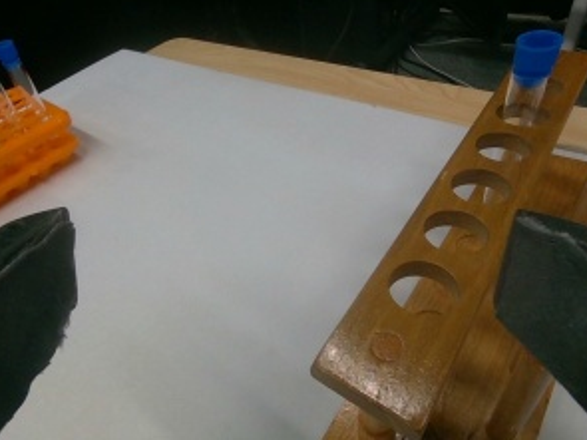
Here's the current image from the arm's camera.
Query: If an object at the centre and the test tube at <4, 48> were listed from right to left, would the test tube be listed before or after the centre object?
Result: after
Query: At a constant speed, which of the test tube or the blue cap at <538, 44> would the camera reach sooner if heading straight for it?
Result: the blue cap
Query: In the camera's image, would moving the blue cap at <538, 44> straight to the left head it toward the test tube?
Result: yes
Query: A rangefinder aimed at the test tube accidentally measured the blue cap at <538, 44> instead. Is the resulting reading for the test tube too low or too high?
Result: too low
